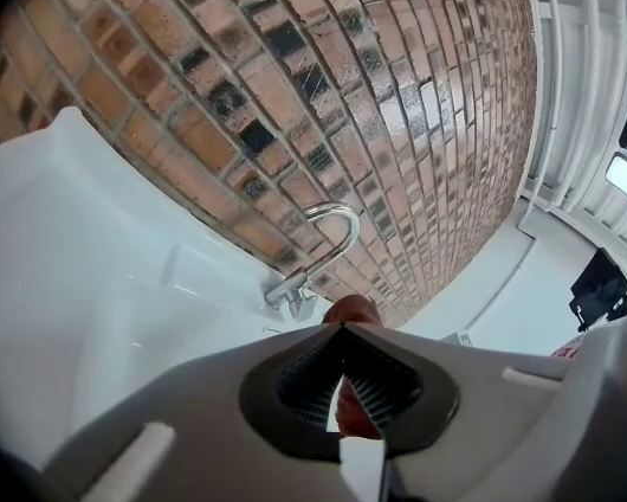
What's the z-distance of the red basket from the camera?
Not in the image.

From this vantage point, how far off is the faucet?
382 mm.

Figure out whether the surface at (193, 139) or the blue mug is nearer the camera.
Blue mug not visible.

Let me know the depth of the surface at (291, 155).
286 mm.

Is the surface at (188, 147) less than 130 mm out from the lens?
Nope.

